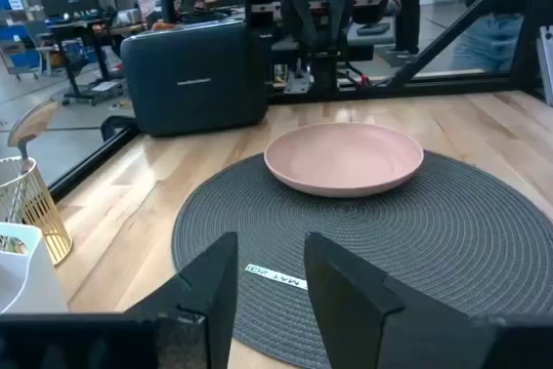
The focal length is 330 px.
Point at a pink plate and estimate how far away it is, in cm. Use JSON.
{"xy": [335, 159], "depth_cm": 45.2}
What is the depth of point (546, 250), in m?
0.28
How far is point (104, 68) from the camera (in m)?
4.38
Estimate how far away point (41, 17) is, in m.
3.97
